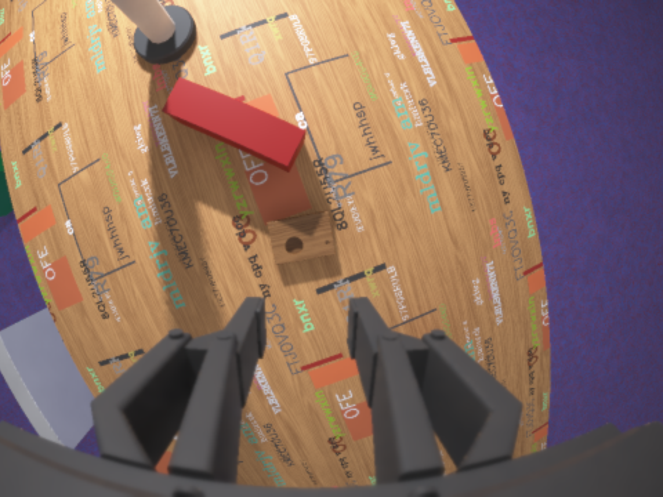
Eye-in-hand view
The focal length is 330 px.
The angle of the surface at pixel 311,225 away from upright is 90°.
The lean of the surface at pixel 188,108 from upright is 90°.
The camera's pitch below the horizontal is 79°.
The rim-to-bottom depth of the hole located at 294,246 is 1 cm.
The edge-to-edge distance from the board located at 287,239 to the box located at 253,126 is 5 cm.
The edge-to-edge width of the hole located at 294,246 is 2 cm.
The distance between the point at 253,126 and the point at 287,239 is 14 cm.
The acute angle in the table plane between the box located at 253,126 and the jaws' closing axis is 26°.
